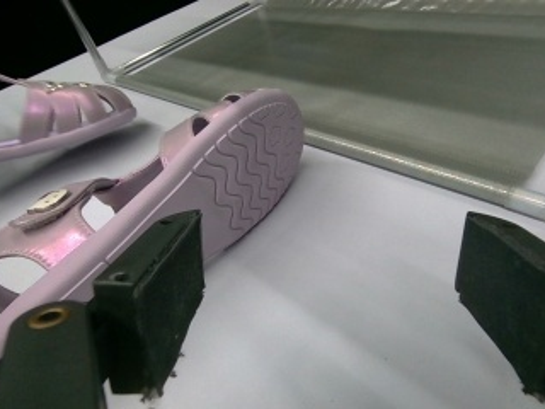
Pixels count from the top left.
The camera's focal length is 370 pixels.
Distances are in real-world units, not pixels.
- Distance, the spot at pixel (128, 23) to the spot at pixel (304, 355)? Round it.
- ~126 centimetres
- Distance, the spot at pixel (370, 87) to the spot at pixel (344, 268)? Round it.
- ~18 centimetres
- Distance, the spot at pixel (275, 362) to the spot at pixel (157, 63)? Round it.
- ~41 centimetres
- How far does the camera sit from the spot at pixel (370, 87)? Round it.
- ~29 centimetres
- camera to the spot at pixel (344, 268) distance pls
Round it.
- ~18 centimetres
- How much distance separates the camera from the spot at pixel (275, 362)? Round it.
- ~15 centimetres
- What is the depth value of the spot at pixel (304, 355)? Round it.
- ~15 centimetres
